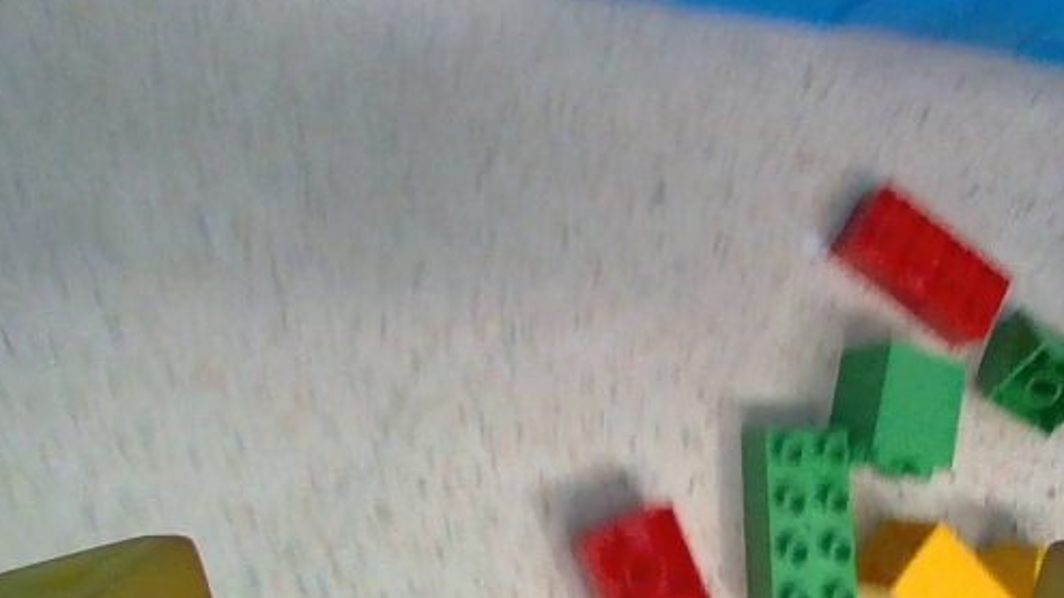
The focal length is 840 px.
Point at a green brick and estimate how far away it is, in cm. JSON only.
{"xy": [798, 470], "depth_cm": 28.3}
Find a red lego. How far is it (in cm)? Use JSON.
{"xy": [639, 566], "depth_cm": 26.0}
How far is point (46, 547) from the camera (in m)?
0.235
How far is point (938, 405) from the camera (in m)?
0.289
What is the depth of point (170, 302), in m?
0.259
